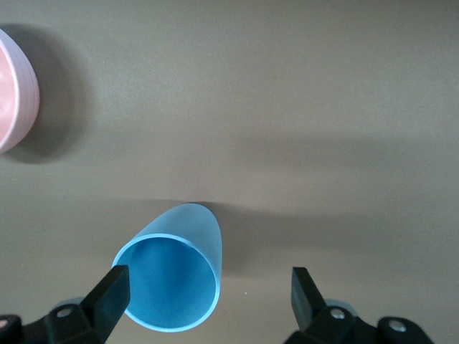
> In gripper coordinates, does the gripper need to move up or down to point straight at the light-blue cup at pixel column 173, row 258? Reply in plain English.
In the tool frame, pointing straight at the light-blue cup at pixel column 173, row 258 requires the gripper to move down.
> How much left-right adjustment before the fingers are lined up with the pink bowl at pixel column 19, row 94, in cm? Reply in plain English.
Compared with the fingertips, the pink bowl at pixel column 19, row 94 sits off to the side by 15.8 centimeters left.
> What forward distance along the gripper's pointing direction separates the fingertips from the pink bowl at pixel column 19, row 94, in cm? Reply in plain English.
Counting only the direction the gripper points, the pink bowl at pixel column 19, row 94 is ahead of the jaw tips by 7.1 centimeters.
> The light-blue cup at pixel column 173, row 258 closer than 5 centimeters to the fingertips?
no
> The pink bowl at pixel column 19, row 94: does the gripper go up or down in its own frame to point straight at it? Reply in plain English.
For pointing at the pink bowl at pixel column 19, row 94, the required vertical shift in gripper coordinates is up.
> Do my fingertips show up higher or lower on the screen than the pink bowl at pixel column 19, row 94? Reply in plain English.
In the camera image, the fingertips appear lower than the pink bowl at pixel column 19, row 94.
